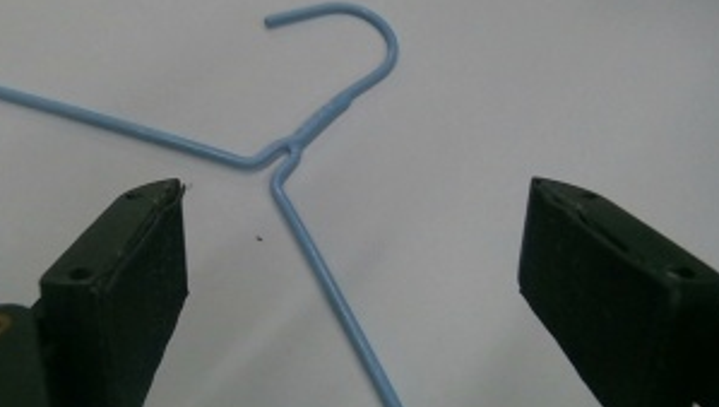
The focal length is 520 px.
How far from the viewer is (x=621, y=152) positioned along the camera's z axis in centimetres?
23.2

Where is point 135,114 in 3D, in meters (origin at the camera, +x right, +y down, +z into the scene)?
(-0.090, -0.036, 0.200)

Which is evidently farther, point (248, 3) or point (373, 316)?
point (248, 3)

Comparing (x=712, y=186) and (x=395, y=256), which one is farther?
(x=712, y=186)

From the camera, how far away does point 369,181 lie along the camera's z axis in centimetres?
20.5

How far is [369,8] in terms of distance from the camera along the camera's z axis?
24.8 centimetres

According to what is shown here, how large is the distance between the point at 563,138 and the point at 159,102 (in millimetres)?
170

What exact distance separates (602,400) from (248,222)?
0.131 metres

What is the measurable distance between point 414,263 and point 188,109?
108mm

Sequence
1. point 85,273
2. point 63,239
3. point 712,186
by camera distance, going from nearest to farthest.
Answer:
point 85,273
point 63,239
point 712,186

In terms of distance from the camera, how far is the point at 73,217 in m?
0.176

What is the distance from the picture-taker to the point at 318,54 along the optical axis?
9.06 inches

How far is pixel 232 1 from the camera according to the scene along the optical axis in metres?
0.237

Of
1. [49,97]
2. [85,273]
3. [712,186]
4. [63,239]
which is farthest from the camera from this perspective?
[712,186]

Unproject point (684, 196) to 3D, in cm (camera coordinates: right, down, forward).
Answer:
(13.0, -0.3, 22.7)

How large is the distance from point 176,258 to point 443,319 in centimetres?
11.6

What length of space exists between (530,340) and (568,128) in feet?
0.319

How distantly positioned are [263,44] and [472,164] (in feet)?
0.344

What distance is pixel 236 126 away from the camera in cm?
20.6

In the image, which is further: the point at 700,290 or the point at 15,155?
the point at 15,155

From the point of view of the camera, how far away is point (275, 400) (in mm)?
162

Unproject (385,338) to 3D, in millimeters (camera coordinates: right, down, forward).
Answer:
(8, 45, 177)

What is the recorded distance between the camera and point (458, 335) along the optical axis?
18.3 cm
